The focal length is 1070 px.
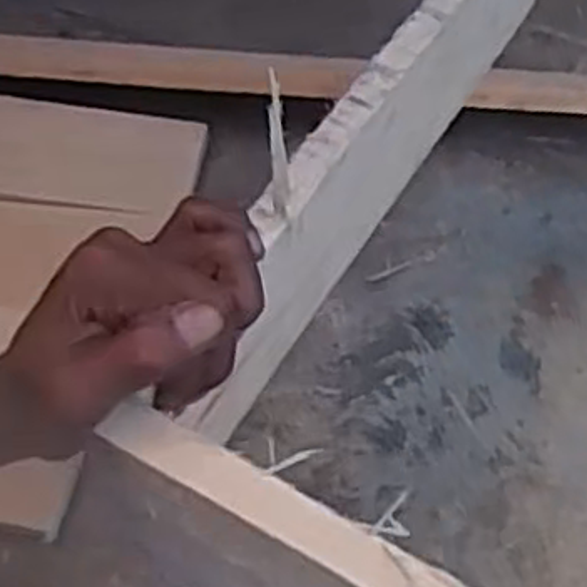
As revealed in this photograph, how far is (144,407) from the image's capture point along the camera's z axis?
438 mm

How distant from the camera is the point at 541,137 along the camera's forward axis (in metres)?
0.886

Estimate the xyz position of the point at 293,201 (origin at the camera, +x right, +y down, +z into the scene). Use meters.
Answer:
(0.000, -0.042, 0.488)

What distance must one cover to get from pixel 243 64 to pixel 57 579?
0.396 m

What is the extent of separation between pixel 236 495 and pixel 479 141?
0.535m

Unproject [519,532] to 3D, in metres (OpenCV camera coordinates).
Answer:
(0.149, 0.156, 0.721)

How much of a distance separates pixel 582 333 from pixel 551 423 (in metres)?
0.077

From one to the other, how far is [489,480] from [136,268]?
38.3cm

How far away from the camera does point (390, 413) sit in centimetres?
76.5

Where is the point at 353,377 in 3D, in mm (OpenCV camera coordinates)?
(44, 59, 783)

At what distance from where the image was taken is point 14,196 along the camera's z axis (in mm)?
850

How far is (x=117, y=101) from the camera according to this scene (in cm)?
88.1

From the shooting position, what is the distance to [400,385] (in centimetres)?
77.4

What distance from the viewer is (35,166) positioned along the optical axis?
85.5 centimetres

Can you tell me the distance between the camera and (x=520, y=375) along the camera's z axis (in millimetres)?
775

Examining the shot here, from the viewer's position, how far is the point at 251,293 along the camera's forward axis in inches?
18.08
